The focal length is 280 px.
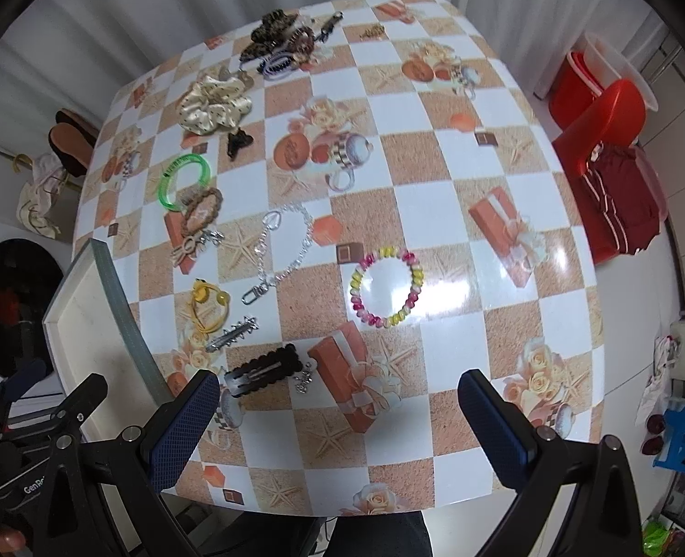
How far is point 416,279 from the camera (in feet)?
0.833

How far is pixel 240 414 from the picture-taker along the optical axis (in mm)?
254

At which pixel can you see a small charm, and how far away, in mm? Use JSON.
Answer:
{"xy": [305, 382], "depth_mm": 252}

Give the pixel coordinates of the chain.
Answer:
(283, 250)

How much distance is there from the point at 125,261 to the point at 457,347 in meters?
0.415

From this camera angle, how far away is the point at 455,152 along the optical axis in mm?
269

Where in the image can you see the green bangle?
[184,181]

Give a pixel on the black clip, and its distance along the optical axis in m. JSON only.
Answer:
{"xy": [265, 370], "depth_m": 0.254}

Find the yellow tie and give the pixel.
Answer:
(210,307)

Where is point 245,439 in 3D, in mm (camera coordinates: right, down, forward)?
(-101, 167, 249)

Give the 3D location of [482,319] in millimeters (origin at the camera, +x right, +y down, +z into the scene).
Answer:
(131, 37, 240)

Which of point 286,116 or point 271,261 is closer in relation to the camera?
point 271,261

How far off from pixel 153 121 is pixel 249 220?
1.013ft

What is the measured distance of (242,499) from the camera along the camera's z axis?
0.235m

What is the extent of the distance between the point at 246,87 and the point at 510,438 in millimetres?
451

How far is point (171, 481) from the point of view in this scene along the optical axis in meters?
0.061

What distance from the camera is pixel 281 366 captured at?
25.1 centimetres

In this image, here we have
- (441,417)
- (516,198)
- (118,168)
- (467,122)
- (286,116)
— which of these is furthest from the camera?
(118,168)

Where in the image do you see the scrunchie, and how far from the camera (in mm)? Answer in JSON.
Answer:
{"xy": [214, 100], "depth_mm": 285}

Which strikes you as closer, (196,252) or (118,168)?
(196,252)

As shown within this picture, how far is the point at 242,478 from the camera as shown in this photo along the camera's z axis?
0.241m

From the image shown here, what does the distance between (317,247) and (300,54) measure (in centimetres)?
29.5

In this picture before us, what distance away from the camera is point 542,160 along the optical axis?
0.247 m
